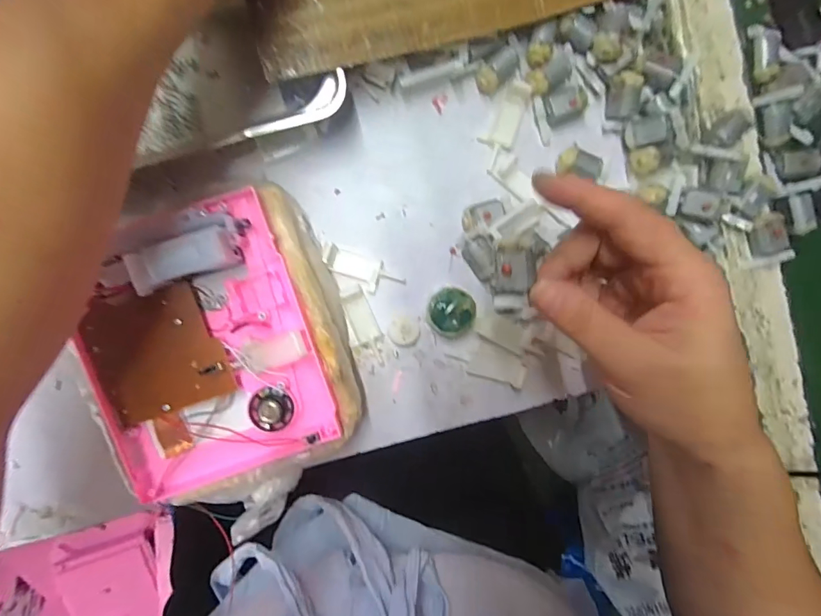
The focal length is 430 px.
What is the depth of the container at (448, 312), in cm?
30.3
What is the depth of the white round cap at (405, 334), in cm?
30.8
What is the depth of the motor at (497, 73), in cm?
29.2
